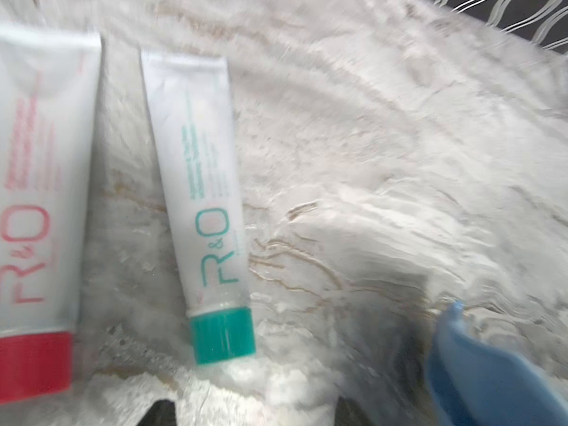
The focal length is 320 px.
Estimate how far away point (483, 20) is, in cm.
34.5
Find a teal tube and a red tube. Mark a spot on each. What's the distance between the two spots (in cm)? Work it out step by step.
Teal tube: at (198, 191), depth ≈ 15.2 cm
Red tube: at (31, 205), depth ≈ 12.3 cm
Gap in the image plane ≈ 5.9 cm
Depth gap = 15.2 - 12.3 = 2.9 cm
Total distance = sqrt(gap in the image plane^2 + depth gap^2) = sqrt(5.9^2 + 2.9^2) = 6.6 cm
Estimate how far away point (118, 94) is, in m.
0.17
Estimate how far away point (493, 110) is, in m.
0.30
